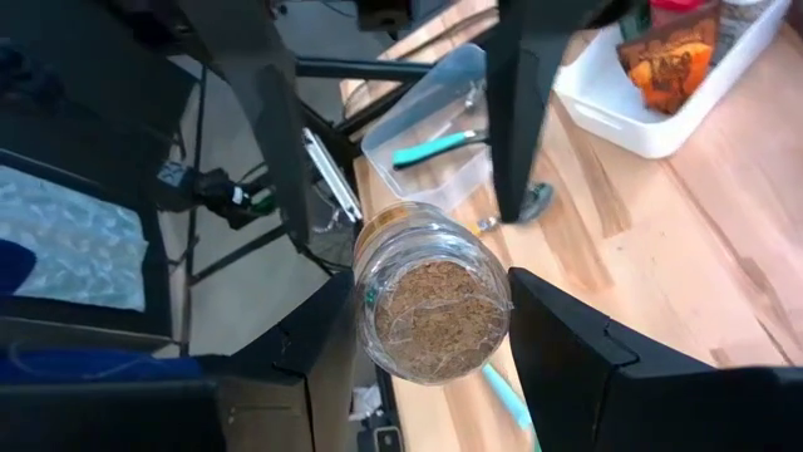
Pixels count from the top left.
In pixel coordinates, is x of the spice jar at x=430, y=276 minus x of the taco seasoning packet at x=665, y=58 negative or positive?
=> negative
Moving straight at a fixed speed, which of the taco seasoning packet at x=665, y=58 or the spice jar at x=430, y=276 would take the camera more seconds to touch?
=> the taco seasoning packet
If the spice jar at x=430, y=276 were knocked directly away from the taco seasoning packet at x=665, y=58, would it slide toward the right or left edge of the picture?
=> left
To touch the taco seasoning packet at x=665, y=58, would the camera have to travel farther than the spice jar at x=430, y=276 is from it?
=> yes
